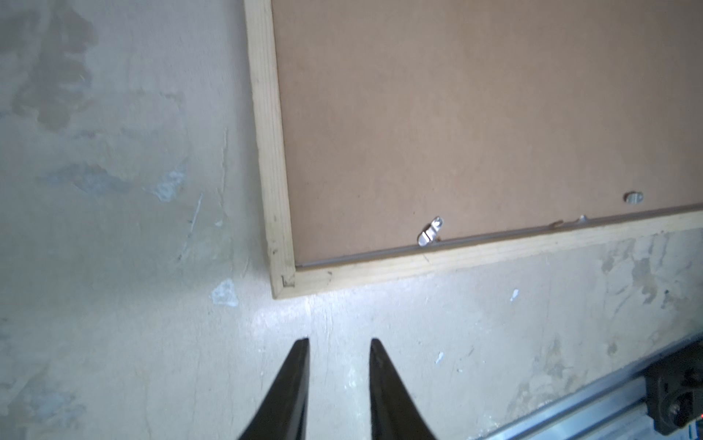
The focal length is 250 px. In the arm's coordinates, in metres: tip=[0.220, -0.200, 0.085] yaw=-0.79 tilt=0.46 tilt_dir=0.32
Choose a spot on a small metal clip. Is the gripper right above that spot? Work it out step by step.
Small metal clip: at (426, 237)
Where the gripper would land: (314, 292)
Gap right in the image ≈ 0.084 m
Gap up in the image ≈ 0.029 m
Image right, in the arm's axes = (cos(yaw), sin(yaw)) = (cos(-0.79), sin(-0.79)) = (0.704, -0.710)
Image up, in the arm's axes = (-sin(yaw), cos(yaw)) = (0.710, 0.704)
Move = gap right × image right + gap up × image up = 0.084 × (0.704, -0.710) + 0.029 × (0.710, 0.704) = (0.080, -0.039) m
Target = tip + move = (0.220, -0.200) + (0.080, -0.039) = (0.300, -0.239) m
Distance to move = √(0.080² + (-0.039)²) = 0.089 m
Lined up (within 0.02 m)? 0.089 ≥ 0.02, so no
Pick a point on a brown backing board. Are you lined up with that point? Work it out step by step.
Brown backing board: at (494, 115)
Where the gripper would land: (314, 292)
Gap right in the image ≈ 0.137 m
Gap up in the image ≈ 0.114 m
Image right, in the arm's axes = (cos(yaw), sin(yaw)) = (cos(-0.79), sin(-0.79)) = (0.704, -0.710)
Image up, in the arm's axes = (-sin(yaw), cos(yaw)) = (0.710, 0.704)
Move = gap right × image right + gap up × image up = 0.137 × (0.704, -0.710) + 0.114 × (0.710, 0.704) = (0.177, -0.017) m
Target = tip + move = (0.220, -0.200) + (0.177, -0.017) = (0.397, -0.217) m
Distance to move = √(0.177² + (-0.017)²) = 0.178 m
Lined up (within 0.02 m)? 0.178 ≥ 0.02, so no
